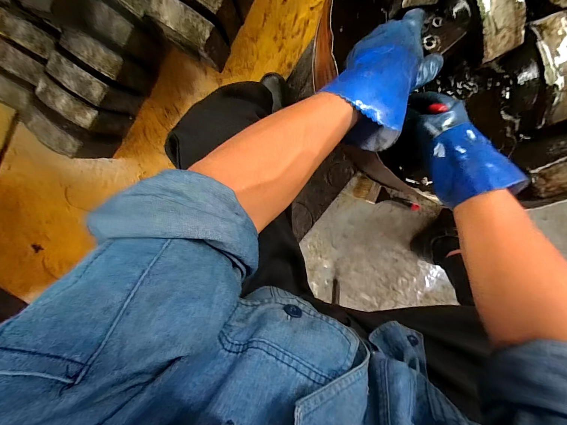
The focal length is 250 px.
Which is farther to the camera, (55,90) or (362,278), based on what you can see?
(362,278)

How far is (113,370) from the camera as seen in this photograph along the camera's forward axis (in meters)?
0.116

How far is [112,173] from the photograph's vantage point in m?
0.841

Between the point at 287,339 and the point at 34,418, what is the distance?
15.1 cm

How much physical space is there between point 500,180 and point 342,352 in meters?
0.283

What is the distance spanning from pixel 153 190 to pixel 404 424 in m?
0.248

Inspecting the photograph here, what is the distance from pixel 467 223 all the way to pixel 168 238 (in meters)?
0.350

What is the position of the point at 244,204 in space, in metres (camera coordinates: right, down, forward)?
(-0.033, -0.007, 0.211)

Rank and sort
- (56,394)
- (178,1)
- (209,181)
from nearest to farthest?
(56,394) → (209,181) → (178,1)

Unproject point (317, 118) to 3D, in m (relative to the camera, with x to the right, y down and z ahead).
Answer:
(0.034, -0.094, 0.247)

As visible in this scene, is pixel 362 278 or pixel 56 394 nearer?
pixel 56 394

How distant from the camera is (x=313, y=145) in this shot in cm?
24.6

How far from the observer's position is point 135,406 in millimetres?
120

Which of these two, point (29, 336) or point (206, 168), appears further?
point (206, 168)

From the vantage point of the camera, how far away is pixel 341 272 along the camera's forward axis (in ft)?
2.824

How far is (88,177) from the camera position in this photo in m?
0.840

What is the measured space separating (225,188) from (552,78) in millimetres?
506

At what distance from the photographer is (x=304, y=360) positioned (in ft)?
0.664

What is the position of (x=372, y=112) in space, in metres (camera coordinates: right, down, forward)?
(0.095, -0.106, 0.264)

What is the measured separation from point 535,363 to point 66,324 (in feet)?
1.121

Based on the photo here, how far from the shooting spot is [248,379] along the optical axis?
0.169 m

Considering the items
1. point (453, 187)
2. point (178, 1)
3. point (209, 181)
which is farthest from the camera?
point (178, 1)

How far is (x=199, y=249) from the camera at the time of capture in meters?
0.170
